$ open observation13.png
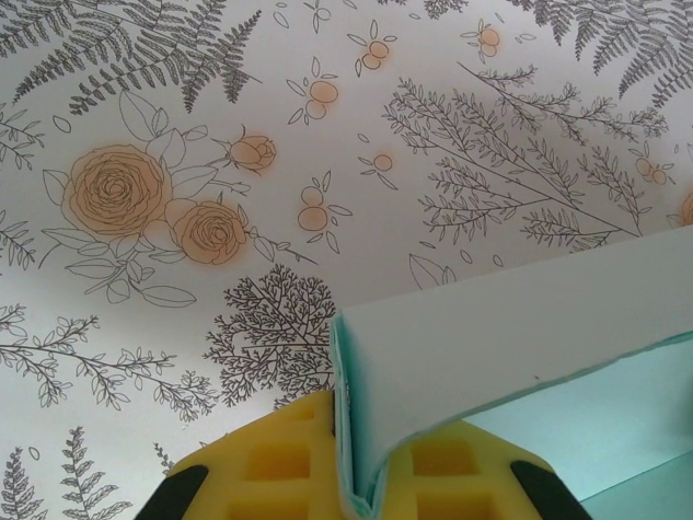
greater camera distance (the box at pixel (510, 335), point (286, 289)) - point (286, 289)
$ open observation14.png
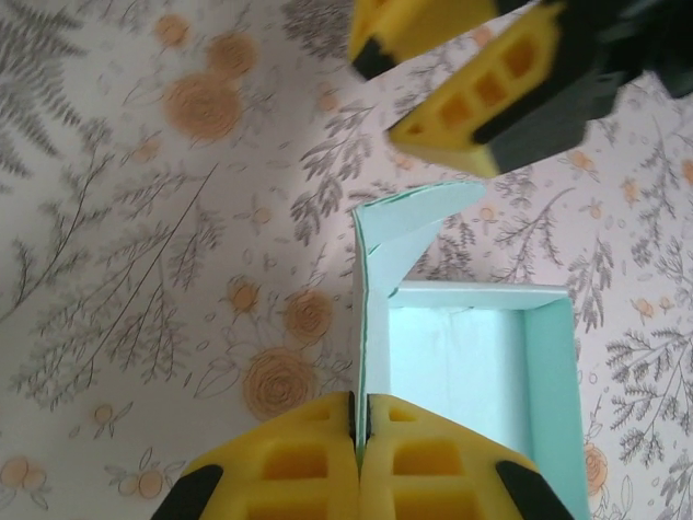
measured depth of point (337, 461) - 6.4 centimetres
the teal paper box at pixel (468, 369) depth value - 25.2 centimetres
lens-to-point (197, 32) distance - 27.2 centimetres
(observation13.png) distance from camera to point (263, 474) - 7.1 centimetres
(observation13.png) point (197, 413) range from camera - 16.4 centimetres
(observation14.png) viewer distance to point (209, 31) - 27.4 centimetres
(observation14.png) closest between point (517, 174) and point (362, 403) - point (362, 403)
